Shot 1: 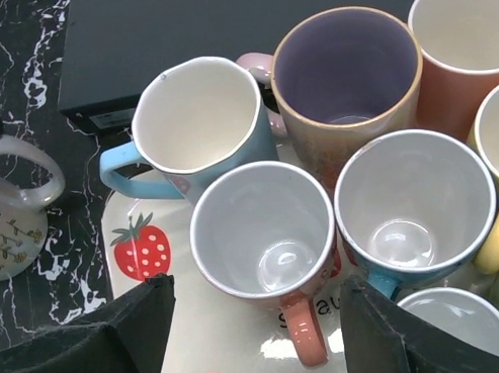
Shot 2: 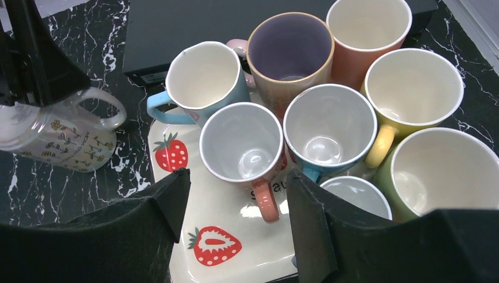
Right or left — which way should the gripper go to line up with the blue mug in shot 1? right
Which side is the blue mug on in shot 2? right
